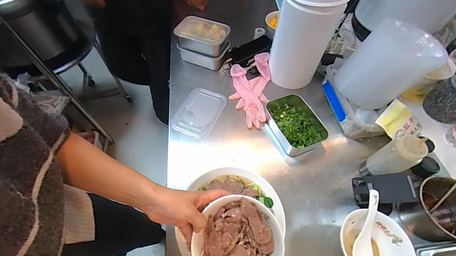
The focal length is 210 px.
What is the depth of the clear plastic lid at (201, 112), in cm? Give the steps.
Opposite edges: (212, 91), (187, 134)
Physical size: about 16.3 cm
Size in pixels = sqrt((212 - 187)^2 + (134 - 91)^2) = 50 px
Depth = focal length * physical size / size in pixels = 210 * 16.3 / 50 = 68.5 cm
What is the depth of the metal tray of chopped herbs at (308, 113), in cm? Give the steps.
Opposite edges: (279, 97), (312, 149)
Physical size: about 19.1 cm
Size in pixels = sqrt((312 - 279)^2 + (149 - 97)^2) = 62 px
Depth = focal length * physical size / size in pixels = 210 * 19.1 / 62 = 64.7 cm
